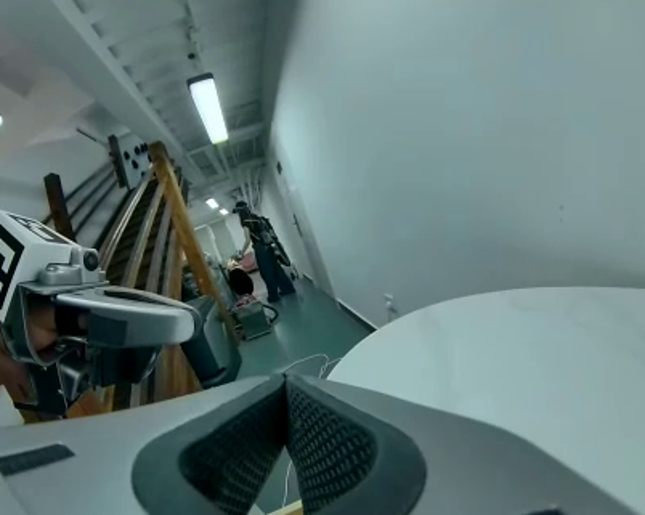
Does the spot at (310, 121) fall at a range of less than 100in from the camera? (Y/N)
Y
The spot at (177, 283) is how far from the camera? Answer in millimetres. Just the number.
1761
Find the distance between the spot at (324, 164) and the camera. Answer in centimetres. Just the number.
165.1
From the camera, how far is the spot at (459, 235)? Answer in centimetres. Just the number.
78.0
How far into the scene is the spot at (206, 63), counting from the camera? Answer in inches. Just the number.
61.3
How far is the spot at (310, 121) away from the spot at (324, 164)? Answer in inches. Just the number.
12.5
